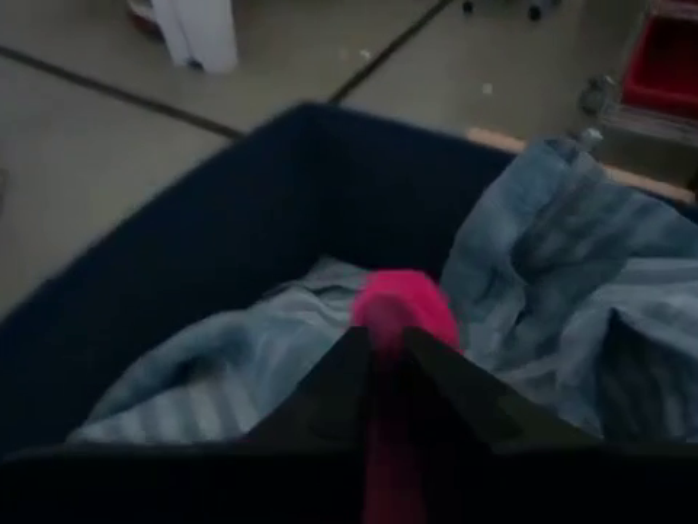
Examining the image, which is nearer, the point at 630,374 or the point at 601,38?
the point at 630,374

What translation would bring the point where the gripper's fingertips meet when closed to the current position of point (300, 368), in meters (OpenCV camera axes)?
(-0.032, 0.030, 0.110)

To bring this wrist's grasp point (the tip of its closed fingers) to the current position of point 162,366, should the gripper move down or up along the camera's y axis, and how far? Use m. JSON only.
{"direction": "down", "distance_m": 0.030}

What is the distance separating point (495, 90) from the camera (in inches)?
79.84

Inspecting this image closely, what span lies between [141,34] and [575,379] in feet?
9.491

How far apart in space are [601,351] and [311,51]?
235.5cm

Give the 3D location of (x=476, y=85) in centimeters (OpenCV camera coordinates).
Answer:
(55.6, -77.4, 206.6)

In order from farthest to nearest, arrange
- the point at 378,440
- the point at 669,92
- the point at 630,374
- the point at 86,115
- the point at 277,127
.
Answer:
the point at 86,115 → the point at 669,92 → the point at 277,127 → the point at 630,374 → the point at 378,440

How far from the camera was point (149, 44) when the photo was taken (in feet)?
7.969

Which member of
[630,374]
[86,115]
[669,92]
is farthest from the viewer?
[86,115]

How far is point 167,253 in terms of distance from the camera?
0.246 meters

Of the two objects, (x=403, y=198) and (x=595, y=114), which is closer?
(x=403, y=198)

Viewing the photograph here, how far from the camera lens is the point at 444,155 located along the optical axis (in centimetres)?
27.5

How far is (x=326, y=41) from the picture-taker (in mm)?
2365

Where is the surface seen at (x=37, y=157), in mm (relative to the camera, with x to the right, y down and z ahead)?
(-1252, -417, 1869)

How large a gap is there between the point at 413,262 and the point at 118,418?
0.199m

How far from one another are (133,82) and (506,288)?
7.835 feet

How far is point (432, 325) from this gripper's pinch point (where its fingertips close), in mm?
12

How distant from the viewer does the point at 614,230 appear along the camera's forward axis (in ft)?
0.777

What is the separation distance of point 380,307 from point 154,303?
174mm

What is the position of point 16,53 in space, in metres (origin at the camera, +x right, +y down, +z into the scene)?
(-1.747, -1.096, 2.448)

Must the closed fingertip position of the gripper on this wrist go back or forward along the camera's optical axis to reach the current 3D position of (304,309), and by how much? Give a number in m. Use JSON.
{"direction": "forward", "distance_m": 0.138}

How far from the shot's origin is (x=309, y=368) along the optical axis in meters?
0.220

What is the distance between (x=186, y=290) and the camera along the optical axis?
0.853 feet

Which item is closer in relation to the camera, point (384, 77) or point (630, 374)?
point (630, 374)

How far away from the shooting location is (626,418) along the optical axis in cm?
23.4

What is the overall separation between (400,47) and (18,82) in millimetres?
1859
